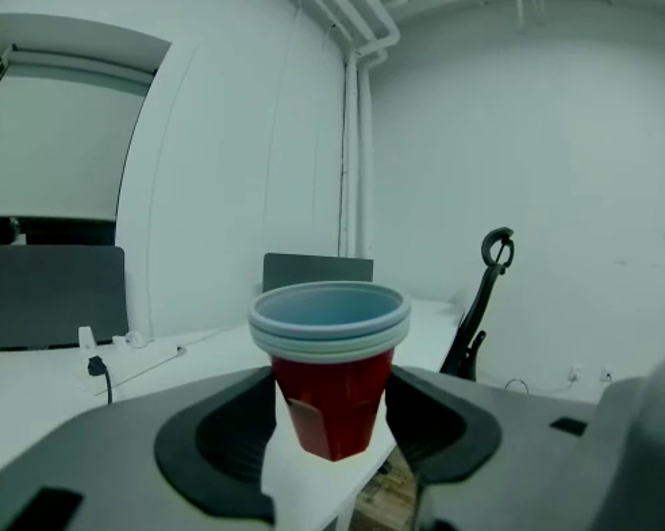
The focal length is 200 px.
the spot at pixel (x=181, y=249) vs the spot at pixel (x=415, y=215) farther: The spot at pixel (x=415, y=215).
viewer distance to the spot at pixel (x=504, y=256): 40 inches.
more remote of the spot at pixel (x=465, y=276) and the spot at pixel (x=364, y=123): The spot at pixel (x=364, y=123).
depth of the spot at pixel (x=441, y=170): 48 inches.
